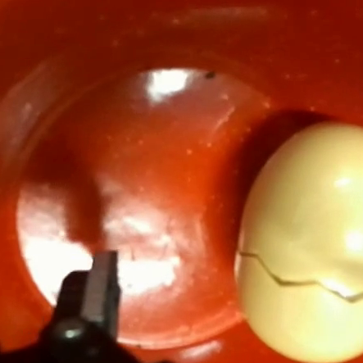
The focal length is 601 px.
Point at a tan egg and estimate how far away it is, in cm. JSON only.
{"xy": [328, 243], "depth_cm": 14.0}
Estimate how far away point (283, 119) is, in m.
0.172
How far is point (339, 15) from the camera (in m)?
0.134
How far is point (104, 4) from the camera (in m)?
0.130
